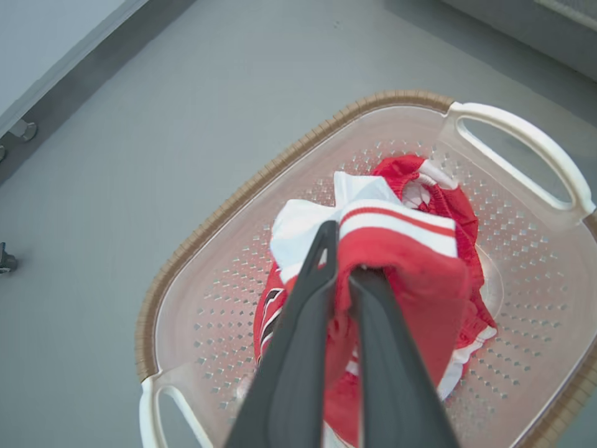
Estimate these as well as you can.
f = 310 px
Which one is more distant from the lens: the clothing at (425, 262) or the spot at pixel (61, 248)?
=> spot at pixel (61, 248)
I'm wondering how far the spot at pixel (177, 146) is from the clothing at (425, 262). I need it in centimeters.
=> 46.1
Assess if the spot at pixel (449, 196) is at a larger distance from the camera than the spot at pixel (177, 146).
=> nope
